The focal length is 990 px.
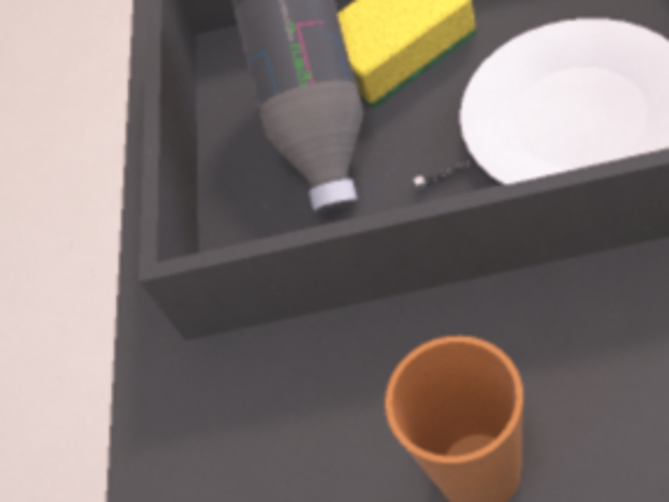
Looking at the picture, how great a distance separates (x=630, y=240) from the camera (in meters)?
0.608

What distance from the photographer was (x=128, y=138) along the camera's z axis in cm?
77.6

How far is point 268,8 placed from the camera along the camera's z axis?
0.651 meters

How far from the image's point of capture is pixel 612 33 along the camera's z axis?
2.265 ft

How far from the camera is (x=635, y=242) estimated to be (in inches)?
24.03

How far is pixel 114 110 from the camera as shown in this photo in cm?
199.4

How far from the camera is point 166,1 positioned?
0.753 metres

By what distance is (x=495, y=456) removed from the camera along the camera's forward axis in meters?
0.468
